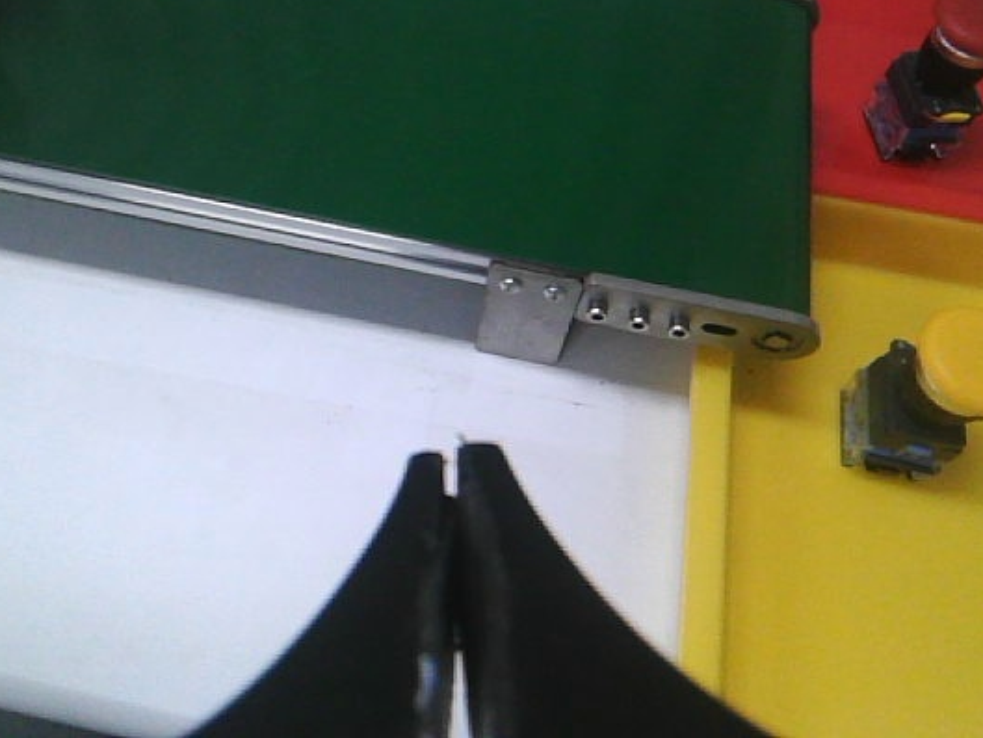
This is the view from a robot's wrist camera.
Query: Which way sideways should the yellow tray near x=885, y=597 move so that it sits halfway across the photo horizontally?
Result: Left.
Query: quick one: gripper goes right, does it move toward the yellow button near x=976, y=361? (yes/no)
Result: Yes.
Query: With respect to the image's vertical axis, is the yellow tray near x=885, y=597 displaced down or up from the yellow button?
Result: Down.
